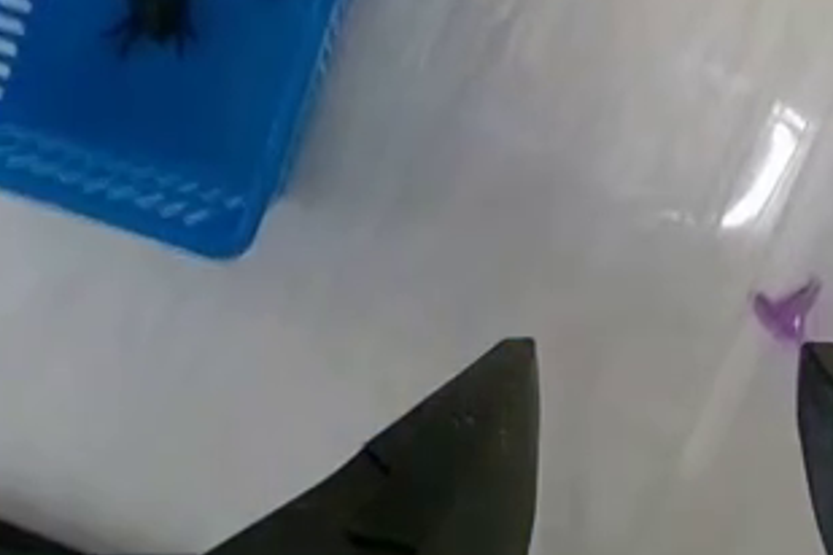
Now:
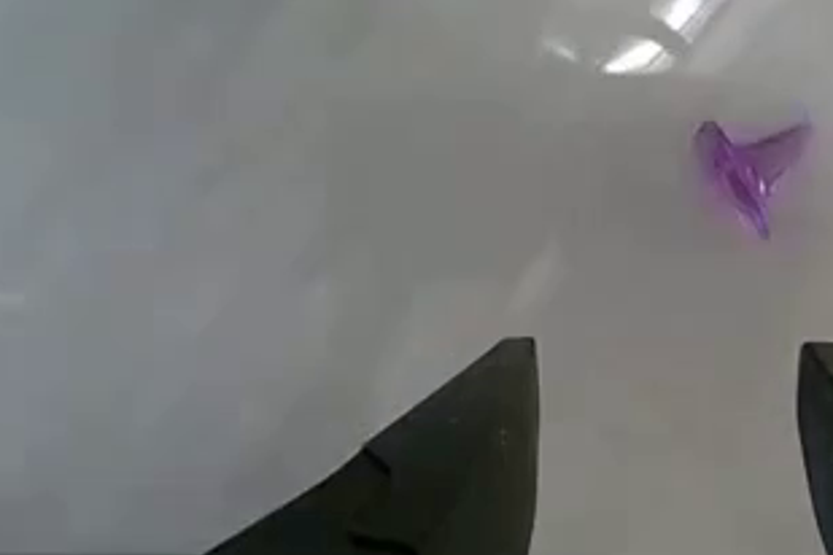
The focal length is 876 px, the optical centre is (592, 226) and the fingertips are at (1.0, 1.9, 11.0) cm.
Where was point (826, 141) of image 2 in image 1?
[832, 287]
